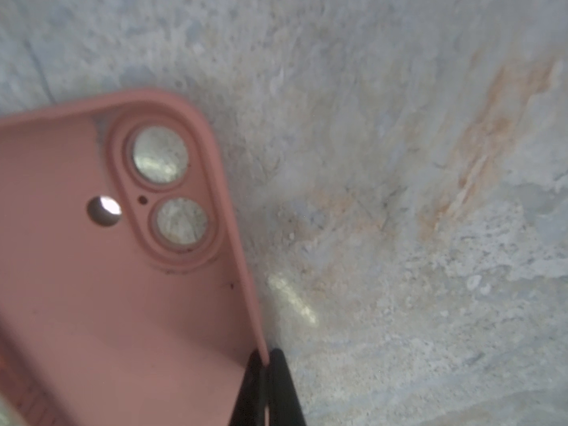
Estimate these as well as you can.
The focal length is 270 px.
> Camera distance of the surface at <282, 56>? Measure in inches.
2.6 inches
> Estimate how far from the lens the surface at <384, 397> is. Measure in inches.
4.7 inches
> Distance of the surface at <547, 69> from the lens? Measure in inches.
3.2 inches
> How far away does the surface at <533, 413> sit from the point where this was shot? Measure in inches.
5.9 inches
